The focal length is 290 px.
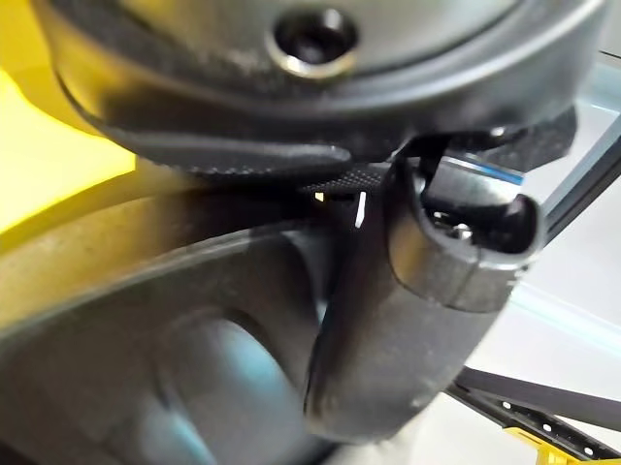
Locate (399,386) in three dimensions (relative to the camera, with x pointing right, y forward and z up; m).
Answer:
(0.020, 0.078, -0.038)

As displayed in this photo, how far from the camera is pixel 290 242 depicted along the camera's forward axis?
0.085 metres

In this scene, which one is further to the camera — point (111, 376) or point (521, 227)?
point (111, 376)

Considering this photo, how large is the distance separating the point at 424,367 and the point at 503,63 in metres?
0.065

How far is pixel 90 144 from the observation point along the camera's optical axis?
0.079m

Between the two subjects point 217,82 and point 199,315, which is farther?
point 199,315

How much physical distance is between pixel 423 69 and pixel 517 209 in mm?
38

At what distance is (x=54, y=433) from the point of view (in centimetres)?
8.6

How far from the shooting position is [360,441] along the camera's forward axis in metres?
0.095

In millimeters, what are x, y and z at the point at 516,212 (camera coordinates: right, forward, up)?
(41, 62, 7)

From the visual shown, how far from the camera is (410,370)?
0.074 m

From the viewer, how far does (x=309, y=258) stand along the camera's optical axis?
0.089 m

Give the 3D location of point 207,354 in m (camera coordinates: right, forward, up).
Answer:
(-0.038, 0.094, -0.035)

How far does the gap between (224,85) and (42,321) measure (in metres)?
0.076

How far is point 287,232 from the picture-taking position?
0.083 metres

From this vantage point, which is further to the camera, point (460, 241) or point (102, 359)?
point (102, 359)

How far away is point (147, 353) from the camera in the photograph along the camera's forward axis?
0.087m

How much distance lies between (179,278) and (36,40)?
0.204ft

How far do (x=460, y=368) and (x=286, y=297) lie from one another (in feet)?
0.172

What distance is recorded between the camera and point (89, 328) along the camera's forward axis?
79 millimetres

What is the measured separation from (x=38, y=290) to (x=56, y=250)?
0.011 metres
